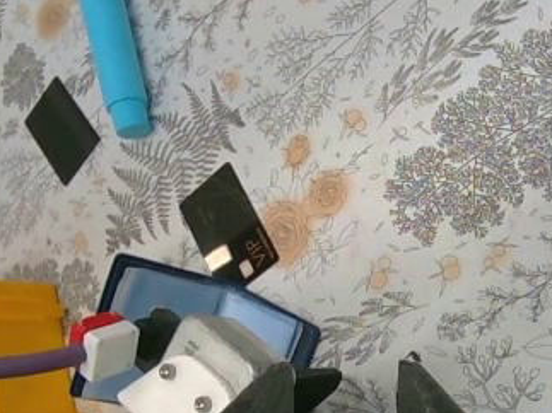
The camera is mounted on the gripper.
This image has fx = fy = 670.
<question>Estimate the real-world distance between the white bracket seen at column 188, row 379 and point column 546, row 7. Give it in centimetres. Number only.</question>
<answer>29.4</answer>
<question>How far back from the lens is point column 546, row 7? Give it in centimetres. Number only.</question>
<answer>38.0</answer>
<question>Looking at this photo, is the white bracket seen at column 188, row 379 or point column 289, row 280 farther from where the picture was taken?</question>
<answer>point column 289, row 280</answer>
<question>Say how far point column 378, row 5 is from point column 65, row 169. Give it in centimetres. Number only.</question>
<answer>29.5</answer>
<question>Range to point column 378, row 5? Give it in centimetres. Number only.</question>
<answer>44.2</answer>
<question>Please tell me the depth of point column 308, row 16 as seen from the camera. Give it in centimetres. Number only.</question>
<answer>47.1</answer>
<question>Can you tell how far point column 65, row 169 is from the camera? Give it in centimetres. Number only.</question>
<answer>58.3</answer>
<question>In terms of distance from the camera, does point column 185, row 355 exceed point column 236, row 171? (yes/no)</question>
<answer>No.</answer>
